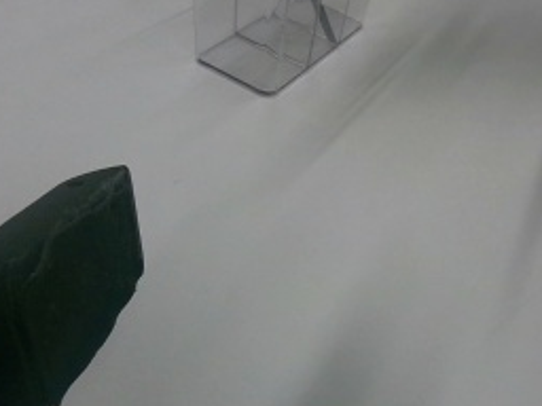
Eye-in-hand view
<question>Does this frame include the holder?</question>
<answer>yes</answer>
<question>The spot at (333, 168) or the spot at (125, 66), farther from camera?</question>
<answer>the spot at (125, 66)</answer>
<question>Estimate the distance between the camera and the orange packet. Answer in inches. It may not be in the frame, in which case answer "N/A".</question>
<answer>N/A</answer>
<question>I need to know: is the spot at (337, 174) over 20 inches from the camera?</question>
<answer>no</answer>
